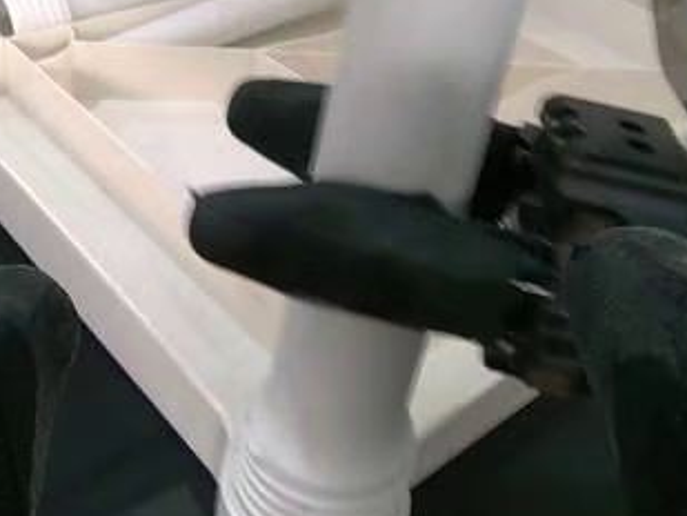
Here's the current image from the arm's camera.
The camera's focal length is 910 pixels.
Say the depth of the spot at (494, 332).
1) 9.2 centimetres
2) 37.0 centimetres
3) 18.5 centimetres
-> 3
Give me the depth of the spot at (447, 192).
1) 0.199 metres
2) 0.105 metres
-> 1
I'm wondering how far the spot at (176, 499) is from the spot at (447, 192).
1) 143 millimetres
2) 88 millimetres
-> 1
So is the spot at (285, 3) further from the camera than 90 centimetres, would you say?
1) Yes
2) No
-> 2
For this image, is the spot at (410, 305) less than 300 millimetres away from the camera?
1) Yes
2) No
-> 1
